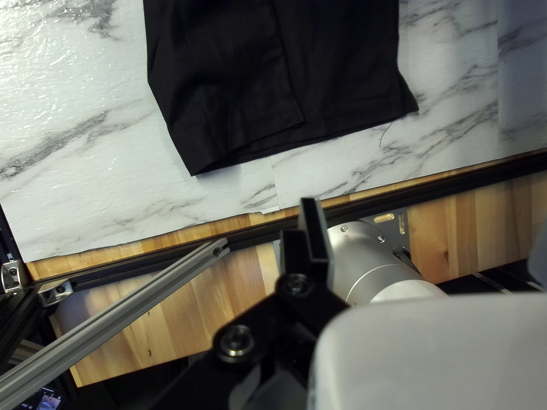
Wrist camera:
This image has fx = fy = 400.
How far back from the spot at (2, 364) is the spot at (350, 213) along the optical axis (mm)? Leave out the unit.
Answer:
181
What's the camera depth reading for the spot at (296, 352) (mm)? Leave out the unit.
Answer:
106
the depth at the spot at (339, 86) (mm)? Leave out the unit.
Answer:
476
How far from the camera would you say the spot at (295, 123) is (mm)? Leave out the unit.
Answer:
474
What distance separates the spot at (211, 303) from the camera (mm)? Leave out the unit.
Answer:
526
What depth would a depth sensor at the camera report for the spot at (184, 351) (mm)? Leave out the unit.
Answer:
536
